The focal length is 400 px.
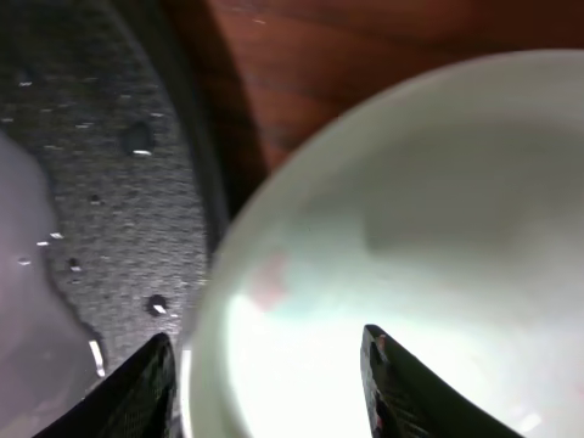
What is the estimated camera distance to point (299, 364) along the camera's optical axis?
0.485 ft

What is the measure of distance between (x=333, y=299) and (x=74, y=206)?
107 mm

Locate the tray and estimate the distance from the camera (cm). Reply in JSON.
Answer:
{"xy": [114, 145], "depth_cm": 14.4}

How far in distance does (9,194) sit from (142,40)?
82 mm

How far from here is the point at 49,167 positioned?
5.77 inches

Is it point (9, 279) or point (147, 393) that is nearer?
point (147, 393)

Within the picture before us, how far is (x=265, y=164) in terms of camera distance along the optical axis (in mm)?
147

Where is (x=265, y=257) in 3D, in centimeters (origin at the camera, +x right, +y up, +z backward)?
(-0.9, -1.3, -13.6)

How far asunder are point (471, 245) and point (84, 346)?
0.514ft

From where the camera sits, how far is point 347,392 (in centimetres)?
15.2

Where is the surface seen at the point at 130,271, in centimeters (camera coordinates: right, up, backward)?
(-6.5, -2.1, -15.3)

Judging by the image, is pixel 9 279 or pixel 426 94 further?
pixel 9 279

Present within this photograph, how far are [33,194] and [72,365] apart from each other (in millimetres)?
75

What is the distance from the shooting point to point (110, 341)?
158 mm

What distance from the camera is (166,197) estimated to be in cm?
14.7

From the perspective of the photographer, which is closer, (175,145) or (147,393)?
(147,393)

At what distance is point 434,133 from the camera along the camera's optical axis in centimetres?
13.2

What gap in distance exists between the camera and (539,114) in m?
0.13
